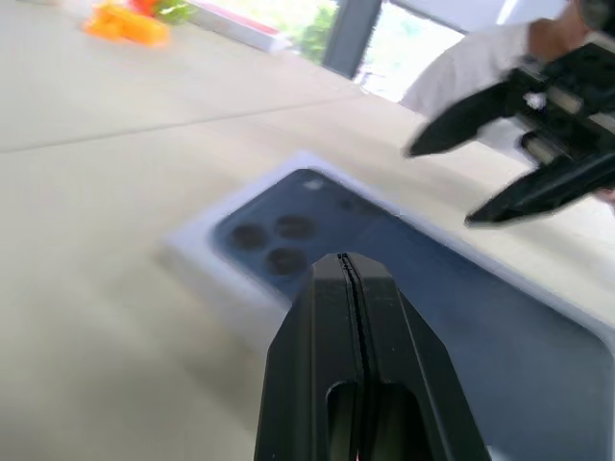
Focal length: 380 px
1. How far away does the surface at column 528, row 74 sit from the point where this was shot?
20.5 cm
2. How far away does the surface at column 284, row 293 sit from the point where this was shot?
14.5 cm
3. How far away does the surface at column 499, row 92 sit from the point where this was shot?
21.9 cm
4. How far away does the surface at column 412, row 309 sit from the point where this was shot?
7.1 cm
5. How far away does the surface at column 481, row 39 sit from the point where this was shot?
79.2 cm
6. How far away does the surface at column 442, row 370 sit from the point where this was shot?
6.1 cm
